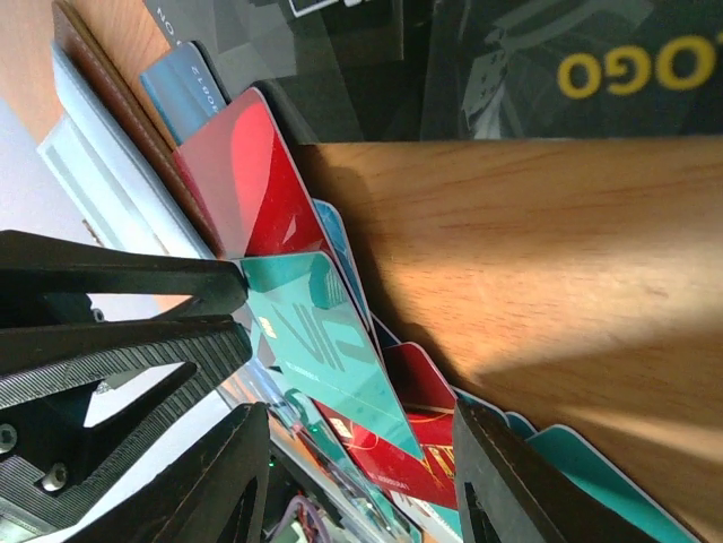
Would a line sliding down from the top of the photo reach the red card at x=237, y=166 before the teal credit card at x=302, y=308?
yes

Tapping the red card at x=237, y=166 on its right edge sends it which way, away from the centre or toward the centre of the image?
away from the centre

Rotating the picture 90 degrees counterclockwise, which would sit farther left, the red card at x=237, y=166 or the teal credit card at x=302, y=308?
the red card

